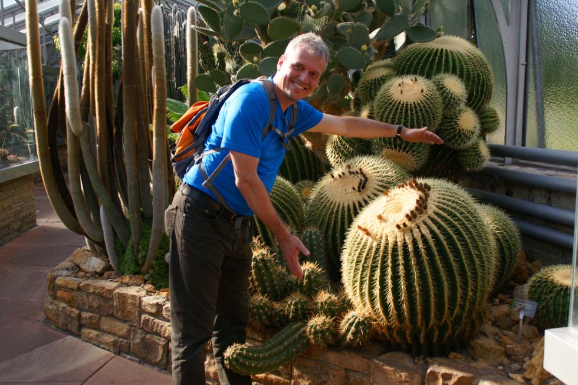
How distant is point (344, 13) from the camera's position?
15.1 feet

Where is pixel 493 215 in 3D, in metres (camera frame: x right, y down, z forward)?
(1.33, 0.15, 3.42)

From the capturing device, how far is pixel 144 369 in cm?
356

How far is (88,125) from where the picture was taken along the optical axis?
4250mm

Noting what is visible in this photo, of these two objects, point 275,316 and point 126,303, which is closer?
point 275,316

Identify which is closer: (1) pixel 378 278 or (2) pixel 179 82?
(1) pixel 378 278

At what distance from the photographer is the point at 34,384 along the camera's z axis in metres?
3.25

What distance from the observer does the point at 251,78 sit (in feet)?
14.5

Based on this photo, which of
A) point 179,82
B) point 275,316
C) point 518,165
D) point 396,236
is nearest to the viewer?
point 396,236

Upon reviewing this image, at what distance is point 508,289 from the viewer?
3.45 m

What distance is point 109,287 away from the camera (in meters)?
3.86

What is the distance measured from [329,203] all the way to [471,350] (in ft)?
4.22

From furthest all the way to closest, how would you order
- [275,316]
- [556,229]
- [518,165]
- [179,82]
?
[179,82], [518,165], [556,229], [275,316]

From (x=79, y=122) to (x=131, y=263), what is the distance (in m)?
1.15

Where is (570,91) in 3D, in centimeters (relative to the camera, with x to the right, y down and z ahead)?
(242, -87, 454)

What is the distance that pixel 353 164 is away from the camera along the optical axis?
362cm

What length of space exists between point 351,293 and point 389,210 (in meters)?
0.51

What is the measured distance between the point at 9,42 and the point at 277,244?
5.74m

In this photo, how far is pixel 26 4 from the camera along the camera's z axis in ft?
12.9

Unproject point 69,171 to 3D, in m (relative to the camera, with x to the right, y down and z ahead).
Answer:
(-1.75, -0.16, 4.20)

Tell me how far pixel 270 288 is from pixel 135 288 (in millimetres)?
1182

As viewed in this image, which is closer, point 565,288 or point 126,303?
point 565,288

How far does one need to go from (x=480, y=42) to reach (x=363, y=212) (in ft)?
13.1
